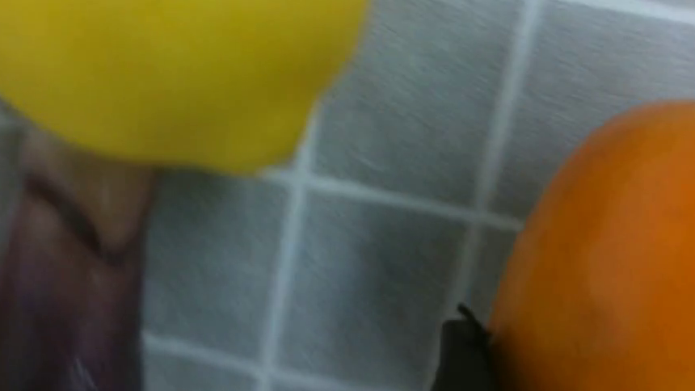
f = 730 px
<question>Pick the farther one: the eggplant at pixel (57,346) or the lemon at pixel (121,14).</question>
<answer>eggplant</answer>
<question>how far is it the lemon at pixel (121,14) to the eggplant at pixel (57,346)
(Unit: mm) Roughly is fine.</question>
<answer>78</answer>
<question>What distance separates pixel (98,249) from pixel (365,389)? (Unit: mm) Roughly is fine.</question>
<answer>68</answer>
